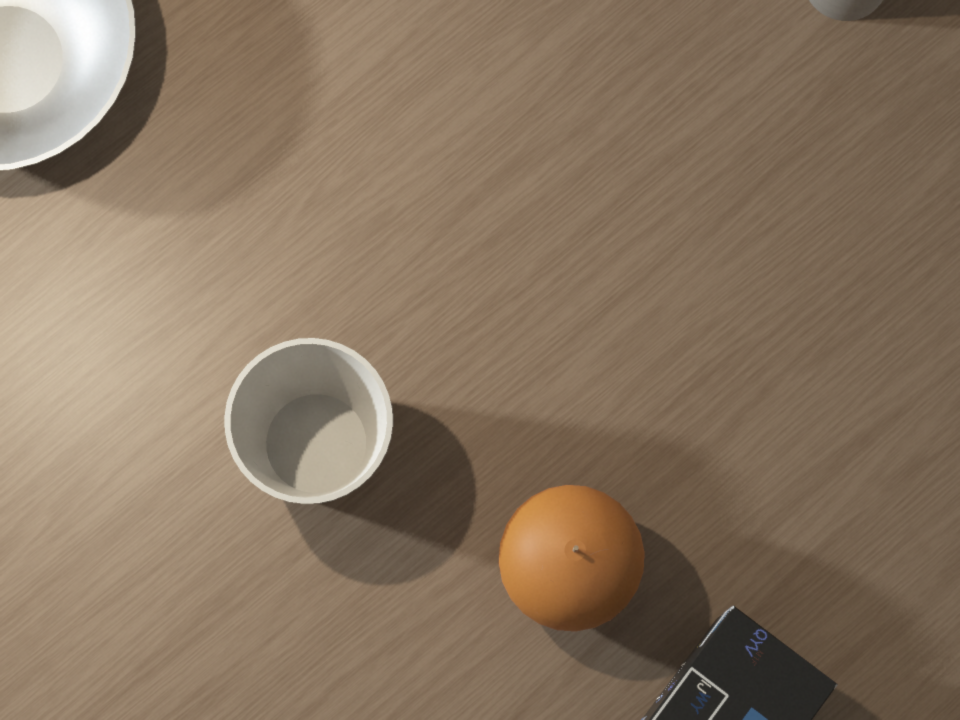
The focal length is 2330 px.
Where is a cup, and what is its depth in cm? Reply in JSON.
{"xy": [308, 420], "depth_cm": 126.7}
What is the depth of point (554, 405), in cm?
127.5
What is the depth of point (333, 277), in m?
1.29
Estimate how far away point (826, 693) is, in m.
1.17
